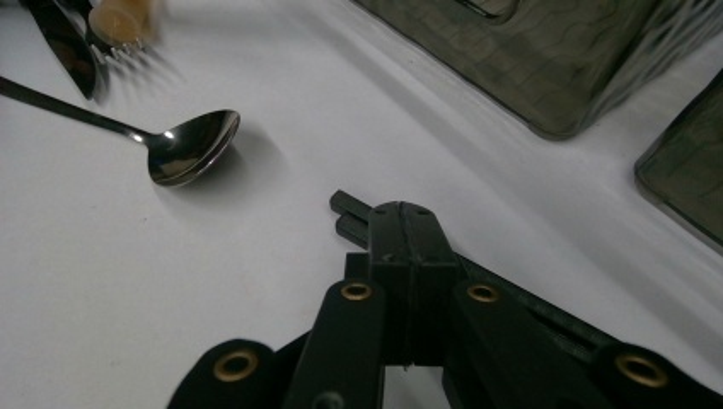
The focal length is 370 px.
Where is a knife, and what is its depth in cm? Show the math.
Pixel: (63, 38)
Endpoints: (54, 52), (79, 35)
Size in pixels = √((79 - 54)² + (52 - 35)²) = 30 px
Actual size ≈ 1.5 cm
Depth = focal length × actual size / size in pixels = 370 × 1.5 / 30 = 18.5 cm
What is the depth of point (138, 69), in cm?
17.9
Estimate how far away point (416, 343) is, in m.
0.073
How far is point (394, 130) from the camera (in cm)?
14.4
